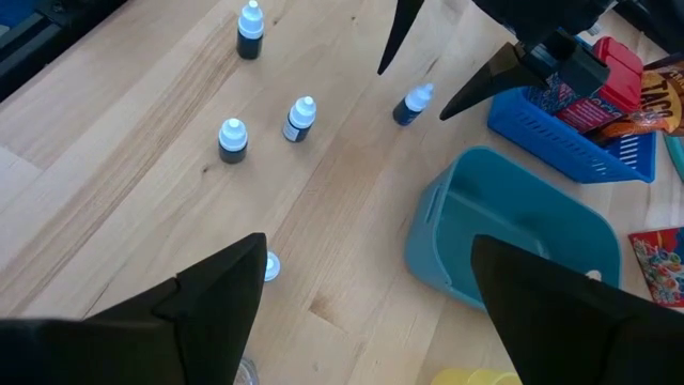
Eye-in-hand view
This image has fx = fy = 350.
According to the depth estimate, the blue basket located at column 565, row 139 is 29.8 centimeters from the camera.
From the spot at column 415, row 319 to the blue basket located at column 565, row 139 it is 20.1 centimeters.
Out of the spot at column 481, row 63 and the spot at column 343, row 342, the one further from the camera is the spot at column 481, row 63.
